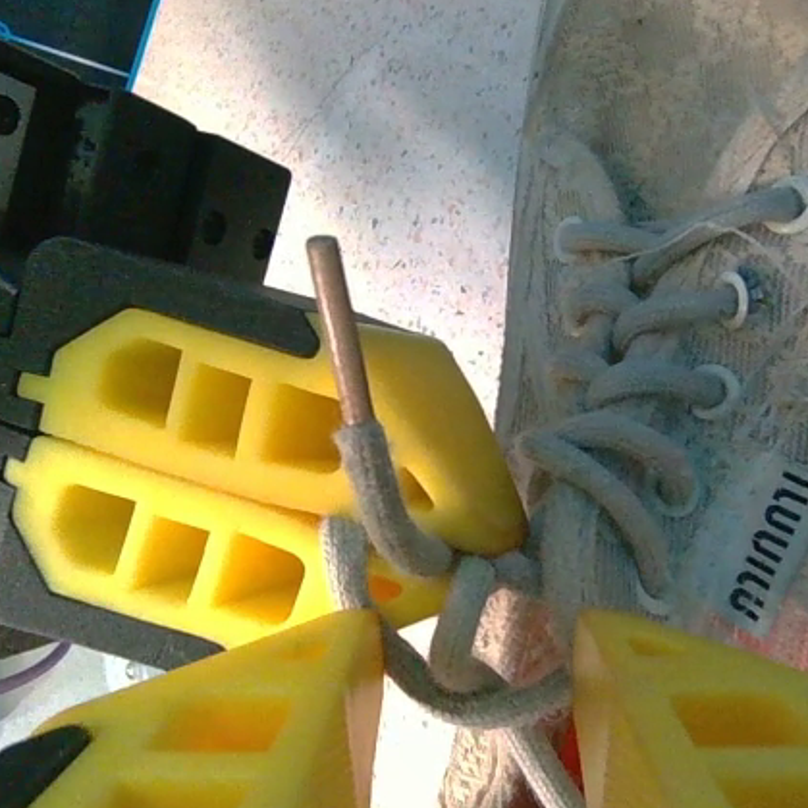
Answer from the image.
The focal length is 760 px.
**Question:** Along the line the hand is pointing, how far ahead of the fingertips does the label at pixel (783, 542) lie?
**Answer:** 2 centimeters.

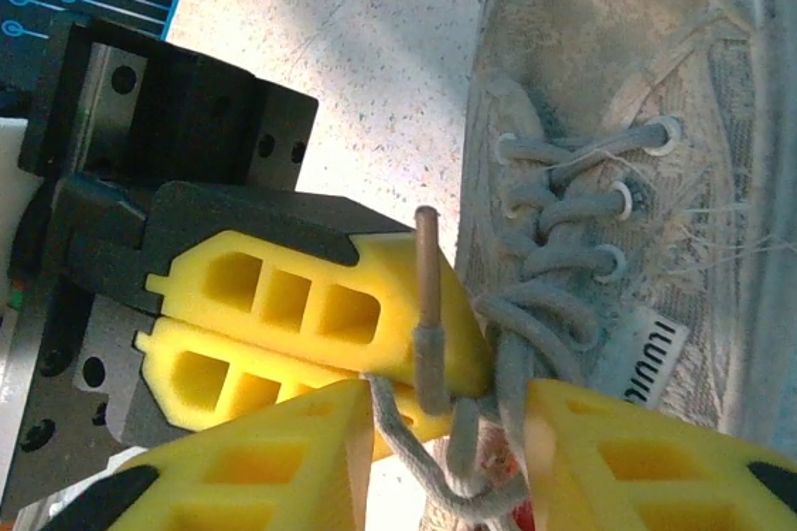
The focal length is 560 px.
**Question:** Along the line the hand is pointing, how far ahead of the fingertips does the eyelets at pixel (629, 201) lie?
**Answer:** 4 centimeters.

